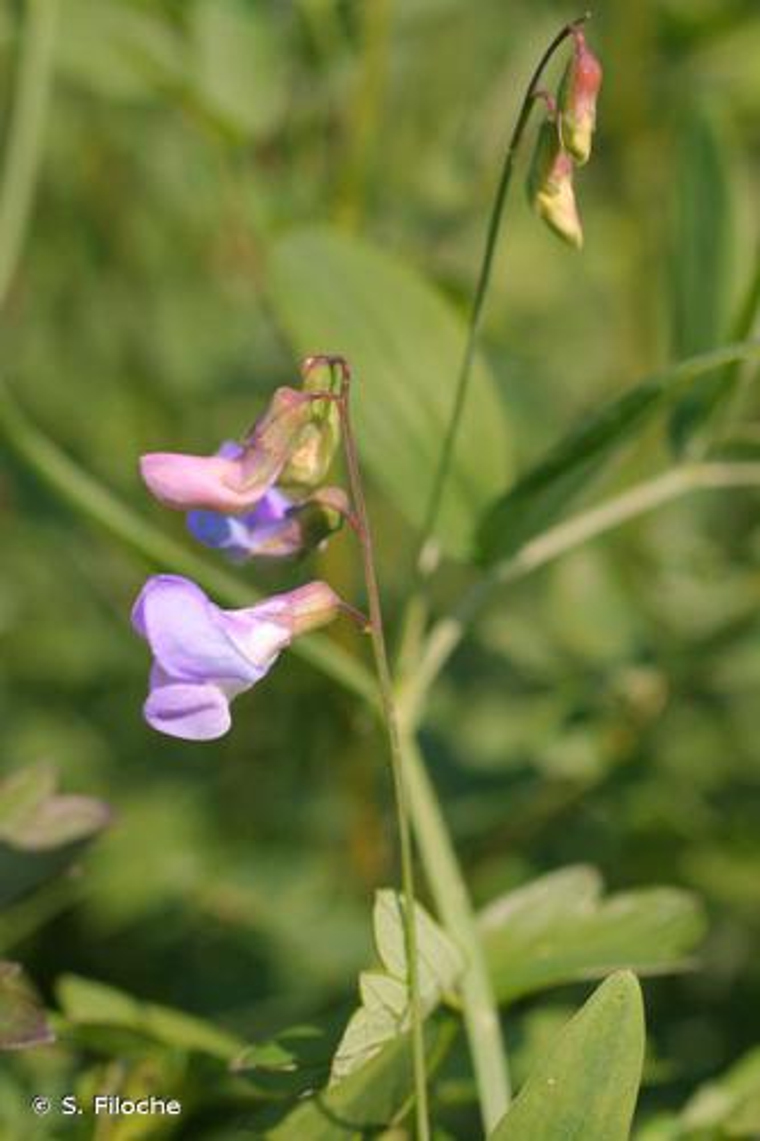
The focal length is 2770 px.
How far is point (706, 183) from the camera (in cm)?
32.6
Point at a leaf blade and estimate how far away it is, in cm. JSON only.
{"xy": [395, 370], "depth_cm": 30.5}
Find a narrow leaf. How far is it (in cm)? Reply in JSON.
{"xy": [701, 259], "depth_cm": 31.9}
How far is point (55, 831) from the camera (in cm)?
28.1
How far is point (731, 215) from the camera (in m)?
0.324
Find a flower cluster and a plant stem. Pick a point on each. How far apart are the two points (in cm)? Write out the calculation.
Flower cluster: at (243, 526), depth: about 26.7 cm
Plant stem: at (487, 281), depth: about 26.2 cm
Gap in the image plane: about 3.3 cm
Depth gap = 26.7 - 26.2 = 0.5 cm
Total distance = sqrt(gap in the image plane^2 + depth gap^2) = sqrt(3.3^2 + 0.5^2) = 3.3 cm
